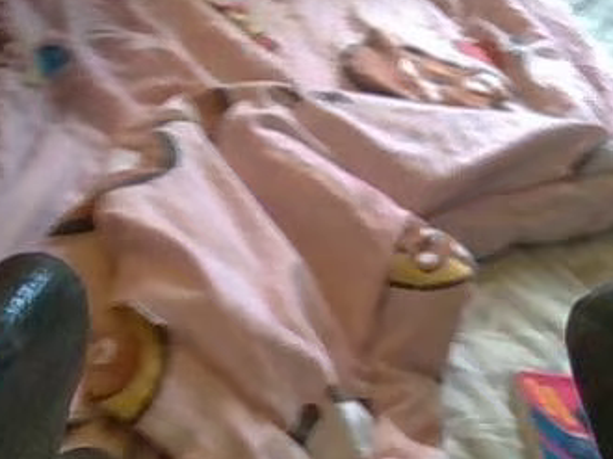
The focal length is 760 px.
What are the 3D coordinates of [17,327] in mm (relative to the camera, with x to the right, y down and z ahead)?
(-31, 10, 77)

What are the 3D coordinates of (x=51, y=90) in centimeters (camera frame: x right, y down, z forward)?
(-18.6, -10.0, 54.3)

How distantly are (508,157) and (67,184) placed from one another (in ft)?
0.89

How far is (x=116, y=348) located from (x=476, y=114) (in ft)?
0.99

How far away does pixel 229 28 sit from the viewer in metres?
0.65

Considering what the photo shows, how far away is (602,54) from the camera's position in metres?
0.75

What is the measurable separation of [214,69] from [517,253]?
0.27m

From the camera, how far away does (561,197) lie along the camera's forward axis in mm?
501

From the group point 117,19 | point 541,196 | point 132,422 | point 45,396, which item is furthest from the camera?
point 117,19

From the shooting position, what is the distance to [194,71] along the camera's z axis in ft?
1.86

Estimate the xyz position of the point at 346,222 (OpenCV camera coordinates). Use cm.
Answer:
(2.0, -0.3, 38.1)

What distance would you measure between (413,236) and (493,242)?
122 mm

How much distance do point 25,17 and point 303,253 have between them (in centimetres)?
35.9

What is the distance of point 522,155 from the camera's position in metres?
0.49

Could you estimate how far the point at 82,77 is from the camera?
0.55 m

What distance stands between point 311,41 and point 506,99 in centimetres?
18.2

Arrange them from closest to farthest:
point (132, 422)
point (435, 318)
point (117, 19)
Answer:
point (132, 422) → point (435, 318) → point (117, 19)

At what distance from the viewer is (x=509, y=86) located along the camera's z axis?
0.70 metres

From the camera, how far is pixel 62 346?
0.09m

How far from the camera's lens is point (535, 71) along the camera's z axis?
0.69m

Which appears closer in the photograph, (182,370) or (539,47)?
(182,370)

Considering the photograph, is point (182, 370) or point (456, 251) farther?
point (456, 251)

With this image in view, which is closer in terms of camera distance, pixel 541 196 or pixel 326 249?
pixel 326 249
